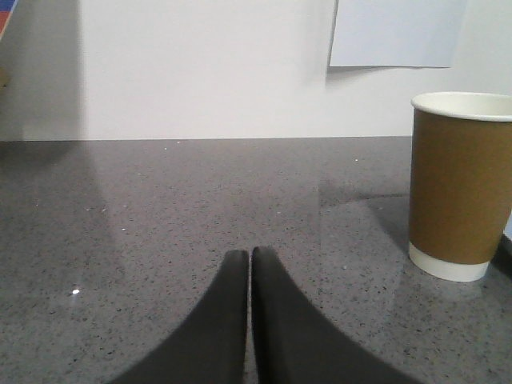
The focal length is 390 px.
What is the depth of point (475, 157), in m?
0.26
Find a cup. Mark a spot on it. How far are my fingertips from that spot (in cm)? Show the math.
Where the fingertips would meet: pixel (249, 271), depth ≈ 12.0 cm
Cup: pixel (461, 168), depth ≈ 26.4 cm
Forward = object depth - fingertip depth = 26.4 - 12.0 = 14.4 cm
Right of the fingertips ≈ 14.1 cm
Down from the fingertips ≈ -3.3 cm
Total distance = sqrt(forward^2 + right^2 + down^2) = sqrt(14.4^2 + 14.1^2 + (-3.3)^2) = 20.4 cm
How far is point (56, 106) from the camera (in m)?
0.64
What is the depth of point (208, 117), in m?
0.65
